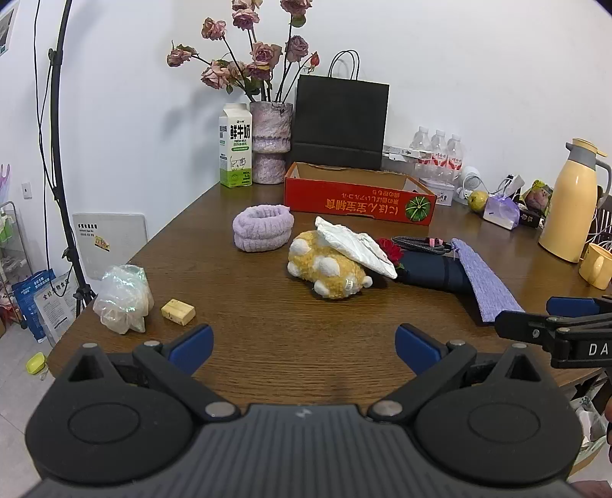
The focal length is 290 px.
(1) When the soft lilac scrunchie is the comparison point, does the small stiff block @ column 179, row 312 sit closer to the camera or farther from it?
Solution: closer
(2) Is the soft lilac scrunchie supposed to come closer to the camera or go farther from the camera to get to the light stand @ column 83, row 293?
Solution: farther
(3) Is the plush toy too wide to fit in a gripper that opens to 100mm?
Solution: no
(4) Is the soft lilac scrunchie wider than 56mm in width?
Solution: yes
(5) The light stand @ column 83, row 293 stays put; to reach it, must the plush toy move farther from the camera or closer to it?
Solution: farther
